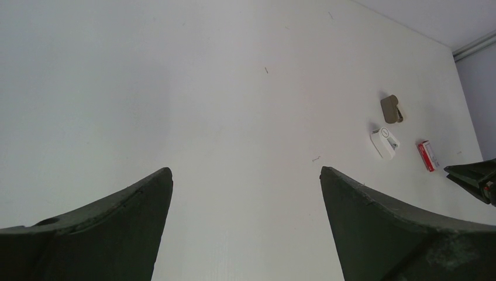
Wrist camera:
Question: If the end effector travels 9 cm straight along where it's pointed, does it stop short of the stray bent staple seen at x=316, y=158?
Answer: yes

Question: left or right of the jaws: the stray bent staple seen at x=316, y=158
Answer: right

